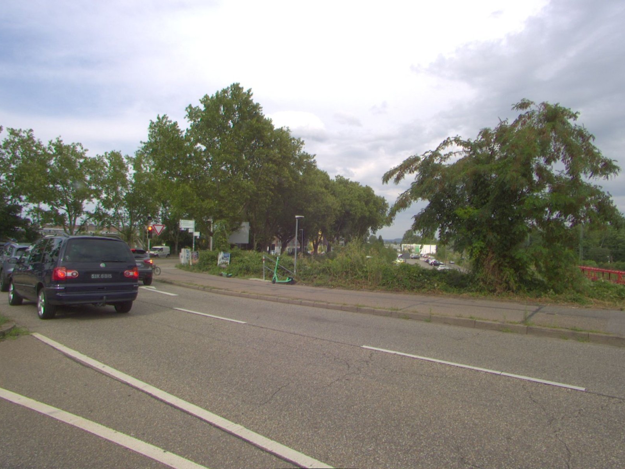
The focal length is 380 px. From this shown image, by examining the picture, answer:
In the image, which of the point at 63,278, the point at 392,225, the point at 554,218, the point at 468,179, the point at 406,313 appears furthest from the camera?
the point at 392,225

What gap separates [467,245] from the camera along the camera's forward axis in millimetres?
12090

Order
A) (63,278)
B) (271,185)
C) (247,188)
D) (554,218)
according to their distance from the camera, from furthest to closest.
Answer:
1. (271,185)
2. (247,188)
3. (554,218)
4. (63,278)

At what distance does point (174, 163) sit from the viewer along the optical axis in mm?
44116

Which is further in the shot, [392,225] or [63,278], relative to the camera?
[392,225]

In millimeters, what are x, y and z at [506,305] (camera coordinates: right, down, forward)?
(5209, 1835, 10247)

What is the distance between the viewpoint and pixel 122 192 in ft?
216

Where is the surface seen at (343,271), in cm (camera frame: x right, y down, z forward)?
(127, 143, 1563)

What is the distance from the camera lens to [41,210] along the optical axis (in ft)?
167

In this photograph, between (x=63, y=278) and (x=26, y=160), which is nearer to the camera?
(x=63, y=278)

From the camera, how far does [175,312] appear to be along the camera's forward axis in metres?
9.15

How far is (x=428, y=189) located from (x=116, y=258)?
324 inches

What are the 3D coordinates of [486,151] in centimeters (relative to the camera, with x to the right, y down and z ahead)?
(552, -252, 1213)

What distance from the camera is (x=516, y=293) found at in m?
11.9

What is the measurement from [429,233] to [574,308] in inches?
168

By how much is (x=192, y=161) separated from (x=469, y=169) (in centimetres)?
3836

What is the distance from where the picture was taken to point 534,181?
11.0 m

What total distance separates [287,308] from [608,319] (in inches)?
294

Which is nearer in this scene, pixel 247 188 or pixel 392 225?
pixel 392 225

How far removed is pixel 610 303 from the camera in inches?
386

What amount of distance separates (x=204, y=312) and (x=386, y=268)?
25.4ft

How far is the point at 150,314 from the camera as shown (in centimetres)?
882

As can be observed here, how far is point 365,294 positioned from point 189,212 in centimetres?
3344
